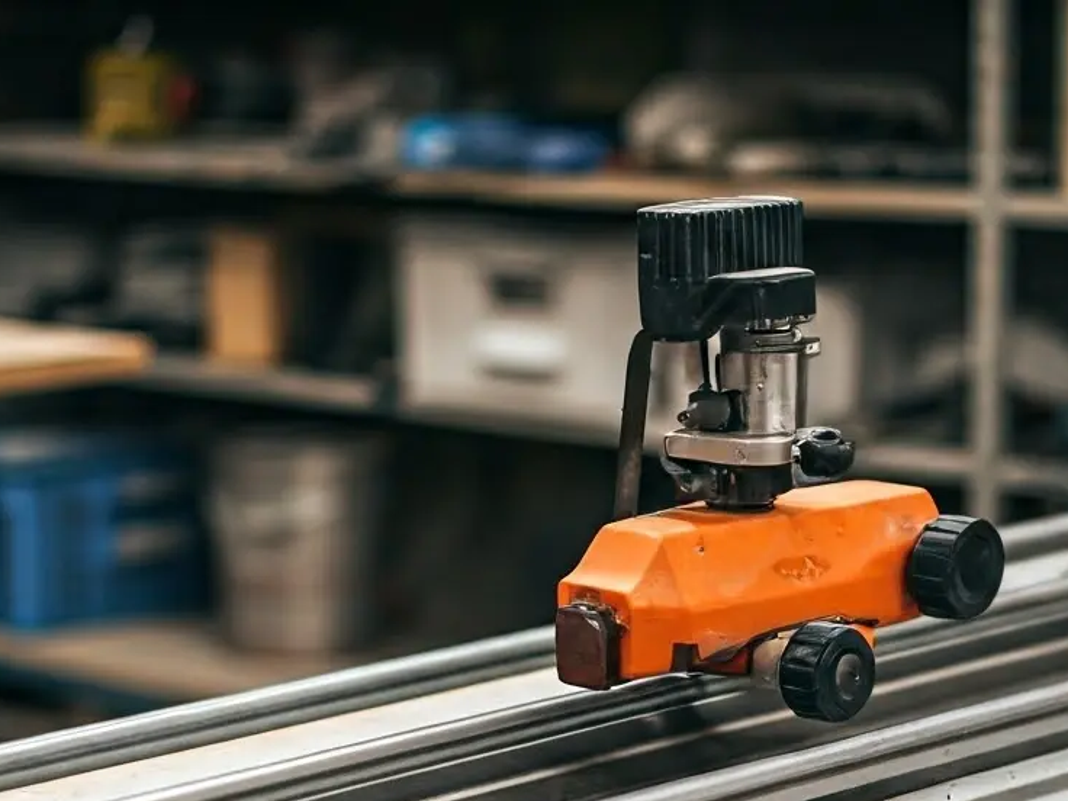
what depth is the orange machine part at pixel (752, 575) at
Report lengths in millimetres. 2110
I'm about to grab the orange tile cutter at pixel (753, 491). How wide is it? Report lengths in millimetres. 225
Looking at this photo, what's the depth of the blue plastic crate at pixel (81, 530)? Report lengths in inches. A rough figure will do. 185
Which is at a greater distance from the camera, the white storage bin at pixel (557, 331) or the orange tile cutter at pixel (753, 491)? white storage bin
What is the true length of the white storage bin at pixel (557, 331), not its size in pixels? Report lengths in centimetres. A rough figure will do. 49
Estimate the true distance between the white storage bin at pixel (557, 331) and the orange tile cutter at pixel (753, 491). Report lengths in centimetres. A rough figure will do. 209
